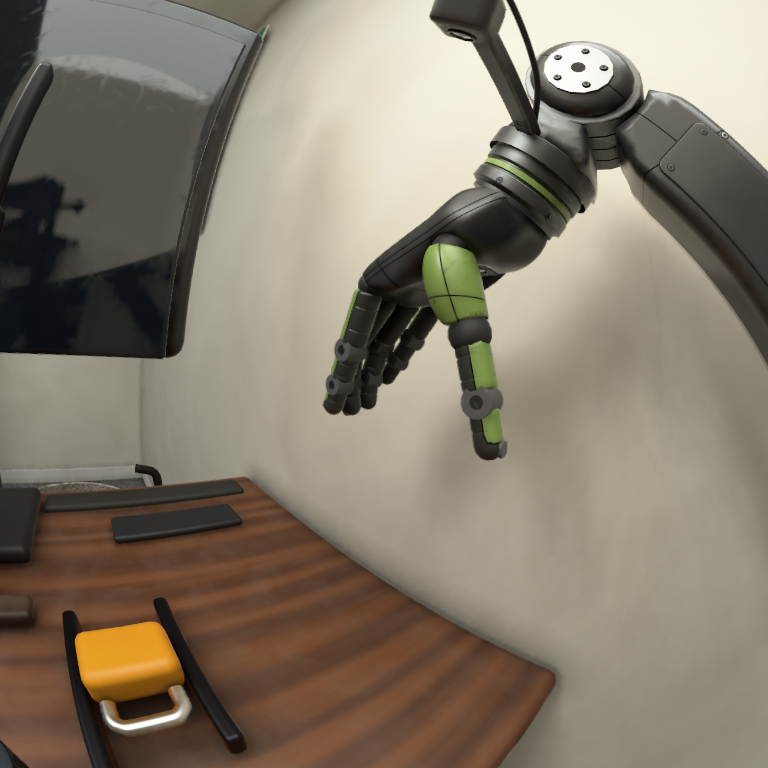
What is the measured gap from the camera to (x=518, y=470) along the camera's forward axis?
0.915 ft

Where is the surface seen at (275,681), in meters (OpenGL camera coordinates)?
(-0.087, -0.239, -0.201)

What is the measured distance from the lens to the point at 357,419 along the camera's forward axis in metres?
0.421

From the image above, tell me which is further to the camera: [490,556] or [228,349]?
[228,349]

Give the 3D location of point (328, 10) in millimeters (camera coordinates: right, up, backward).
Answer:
(-154, 1037, -565)

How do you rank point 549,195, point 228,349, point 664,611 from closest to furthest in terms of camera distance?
point 549,195, point 664,611, point 228,349

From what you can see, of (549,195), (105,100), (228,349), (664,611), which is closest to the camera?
(549,195)

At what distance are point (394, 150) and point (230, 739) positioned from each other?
1.937ft

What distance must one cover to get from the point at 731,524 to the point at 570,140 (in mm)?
272

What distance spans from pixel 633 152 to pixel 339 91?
0.603 m

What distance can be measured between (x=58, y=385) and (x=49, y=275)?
200.9cm

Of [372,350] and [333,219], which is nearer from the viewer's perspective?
[372,350]

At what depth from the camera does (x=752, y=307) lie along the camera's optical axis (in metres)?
0.091

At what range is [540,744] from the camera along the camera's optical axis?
0.213m

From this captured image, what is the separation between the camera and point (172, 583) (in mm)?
287

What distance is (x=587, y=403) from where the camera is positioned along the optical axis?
240 millimetres

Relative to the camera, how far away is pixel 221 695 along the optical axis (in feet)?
0.563

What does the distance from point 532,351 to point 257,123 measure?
3.215 feet

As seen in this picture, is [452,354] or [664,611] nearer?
[664,611]

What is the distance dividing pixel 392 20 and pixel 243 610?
910 mm

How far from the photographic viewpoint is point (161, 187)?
32.2cm

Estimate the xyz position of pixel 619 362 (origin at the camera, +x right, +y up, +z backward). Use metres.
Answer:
(0.176, 0.016, -0.222)

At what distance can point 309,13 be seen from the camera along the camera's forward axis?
0.650 meters
